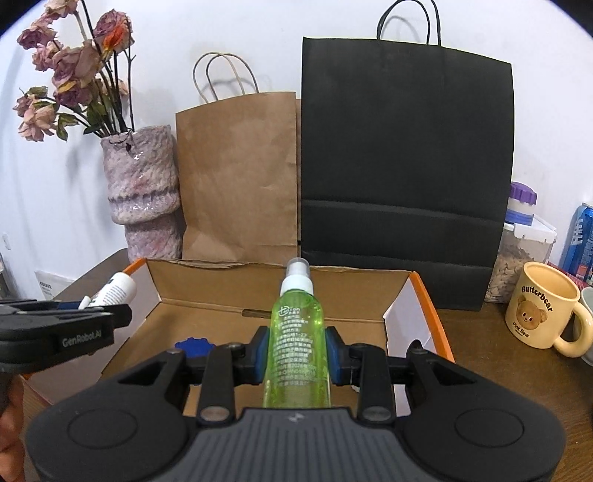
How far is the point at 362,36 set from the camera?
0.29m

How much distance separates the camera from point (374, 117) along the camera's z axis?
0.26 meters

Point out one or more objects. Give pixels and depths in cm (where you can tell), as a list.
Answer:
- black paper bag (404, 166): 27.1 cm
- white bottle (115, 291): 19.1 cm
- blue can (580, 237)
- green spray bottle (297, 341): 11.2 cm
- yellow bear mug (545, 304)
- lidded jar (523, 237): 26.0 cm

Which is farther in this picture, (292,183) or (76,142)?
(76,142)

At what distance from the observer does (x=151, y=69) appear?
1.186ft

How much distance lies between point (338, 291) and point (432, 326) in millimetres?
119

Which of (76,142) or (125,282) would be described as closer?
(125,282)

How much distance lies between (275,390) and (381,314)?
0.766ft

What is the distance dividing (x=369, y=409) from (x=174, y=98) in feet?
1.73

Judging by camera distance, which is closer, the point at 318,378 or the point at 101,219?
the point at 318,378

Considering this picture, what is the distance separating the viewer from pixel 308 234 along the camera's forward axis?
33.1 cm

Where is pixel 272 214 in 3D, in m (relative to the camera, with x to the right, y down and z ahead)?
(-0.034, -0.073, 0.372)

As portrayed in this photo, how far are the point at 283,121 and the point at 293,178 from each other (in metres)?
0.08

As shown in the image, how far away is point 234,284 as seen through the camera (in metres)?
0.32

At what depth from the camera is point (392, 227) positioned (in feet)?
1.00

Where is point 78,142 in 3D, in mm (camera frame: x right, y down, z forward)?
(-545, -311, 467)

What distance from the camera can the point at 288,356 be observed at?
4.17 inches

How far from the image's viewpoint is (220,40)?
1.066 feet
